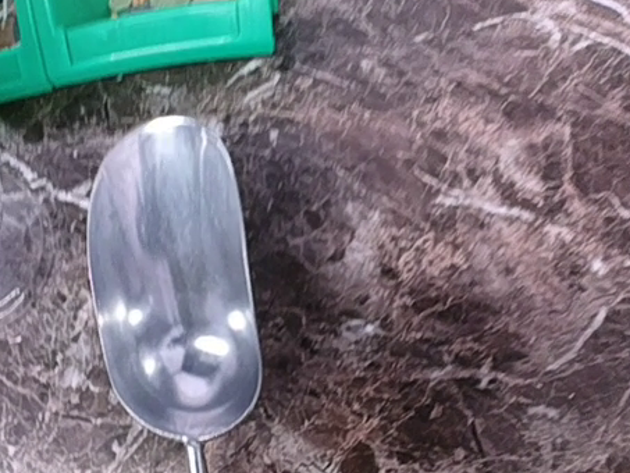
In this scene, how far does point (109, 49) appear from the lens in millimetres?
212

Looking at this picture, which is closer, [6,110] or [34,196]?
[34,196]

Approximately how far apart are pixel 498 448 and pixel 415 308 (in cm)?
7.0

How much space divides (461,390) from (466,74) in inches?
6.32

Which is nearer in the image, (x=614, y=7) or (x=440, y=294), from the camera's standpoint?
(x=440, y=294)

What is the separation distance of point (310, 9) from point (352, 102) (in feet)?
0.245

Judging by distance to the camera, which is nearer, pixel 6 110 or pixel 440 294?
pixel 440 294

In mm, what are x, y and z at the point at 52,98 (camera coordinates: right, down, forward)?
(-158, -87, 252)

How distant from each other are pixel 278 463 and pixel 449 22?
246 mm

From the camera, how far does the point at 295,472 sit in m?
0.174

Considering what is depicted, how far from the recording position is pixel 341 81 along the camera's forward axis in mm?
239

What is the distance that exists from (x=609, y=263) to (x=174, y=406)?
20.2 cm

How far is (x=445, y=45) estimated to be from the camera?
245mm

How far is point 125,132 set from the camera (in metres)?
0.237

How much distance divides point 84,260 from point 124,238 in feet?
0.236

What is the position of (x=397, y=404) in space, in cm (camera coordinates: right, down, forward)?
(3.4, 6.7, 18.2)

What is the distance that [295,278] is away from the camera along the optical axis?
0.203 metres

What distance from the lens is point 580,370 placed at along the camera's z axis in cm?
18.1

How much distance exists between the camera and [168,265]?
0.531 ft

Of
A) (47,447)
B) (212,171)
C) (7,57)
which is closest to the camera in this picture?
(212,171)

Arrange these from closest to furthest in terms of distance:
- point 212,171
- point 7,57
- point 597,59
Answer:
point 212,171, point 7,57, point 597,59

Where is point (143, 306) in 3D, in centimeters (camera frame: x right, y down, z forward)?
(-6.1, 2.5, 16.2)

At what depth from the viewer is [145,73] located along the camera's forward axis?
0.251 meters
